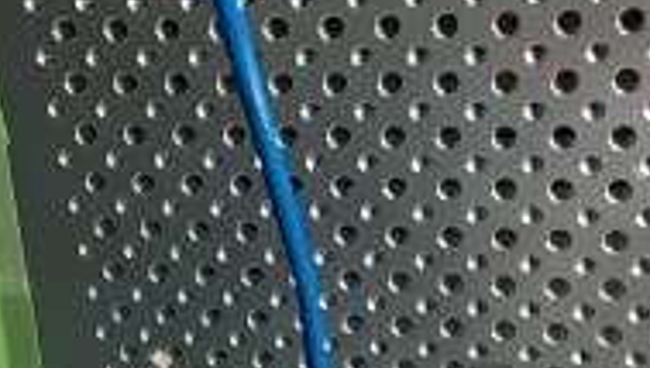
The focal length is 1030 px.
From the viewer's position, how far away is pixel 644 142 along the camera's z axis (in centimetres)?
36.0

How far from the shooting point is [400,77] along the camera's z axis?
370 mm

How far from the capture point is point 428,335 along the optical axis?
41.0 centimetres

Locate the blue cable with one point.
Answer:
[269,115]

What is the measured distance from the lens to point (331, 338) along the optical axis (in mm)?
422

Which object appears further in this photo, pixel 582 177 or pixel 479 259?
pixel 479 259

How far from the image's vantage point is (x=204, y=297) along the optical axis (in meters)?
0.424

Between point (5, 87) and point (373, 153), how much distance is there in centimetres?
14.4

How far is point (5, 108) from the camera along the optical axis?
0.408 m

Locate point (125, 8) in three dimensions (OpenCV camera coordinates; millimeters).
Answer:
(-71, -62, 381)

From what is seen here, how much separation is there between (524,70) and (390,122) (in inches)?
2.00

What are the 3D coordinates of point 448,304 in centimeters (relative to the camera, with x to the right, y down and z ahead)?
(4.9, 4.7, 40.2)

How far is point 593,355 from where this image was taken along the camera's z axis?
398 millimetres

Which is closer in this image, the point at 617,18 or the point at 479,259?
the point at 617,18

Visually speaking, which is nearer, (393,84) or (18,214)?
(393,84)

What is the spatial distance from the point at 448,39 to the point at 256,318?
0.143m

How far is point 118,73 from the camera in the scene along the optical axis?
0.391m

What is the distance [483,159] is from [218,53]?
10.3cm
